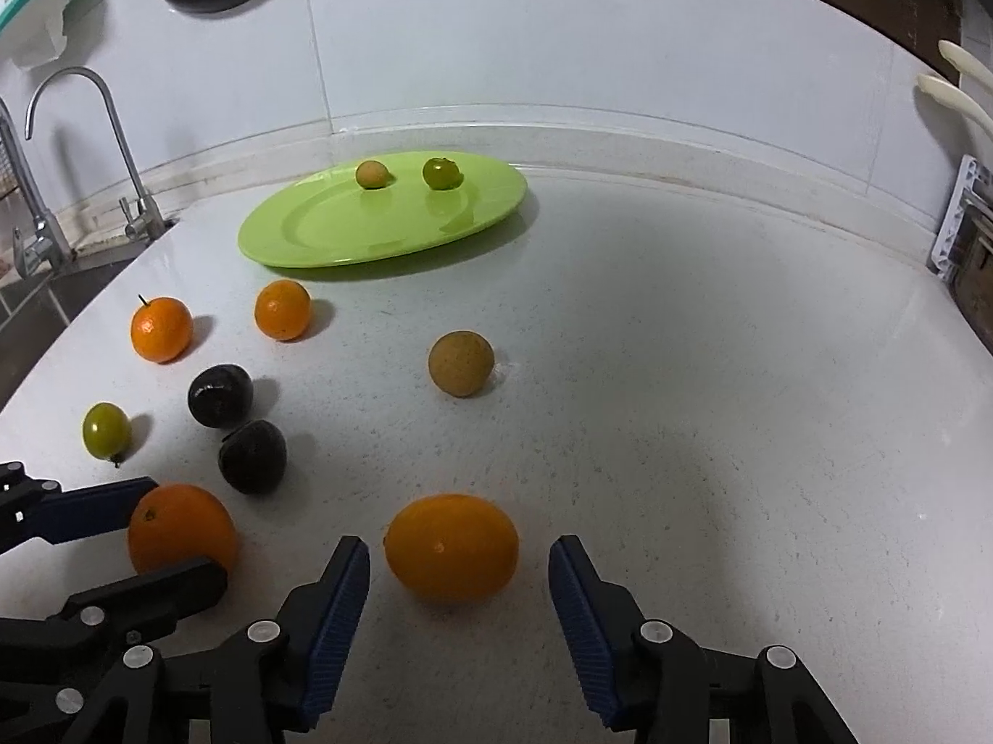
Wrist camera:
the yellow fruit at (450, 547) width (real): 4 centimetres
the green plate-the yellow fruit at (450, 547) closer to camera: the yellow fruit
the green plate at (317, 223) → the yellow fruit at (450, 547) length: 29 centimetres
